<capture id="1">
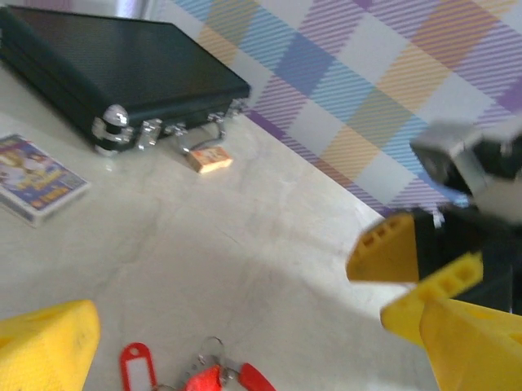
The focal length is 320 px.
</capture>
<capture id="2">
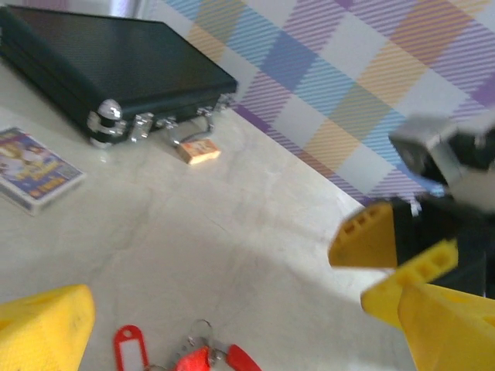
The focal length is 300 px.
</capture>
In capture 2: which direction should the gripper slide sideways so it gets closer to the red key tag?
left
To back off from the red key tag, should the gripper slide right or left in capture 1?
right
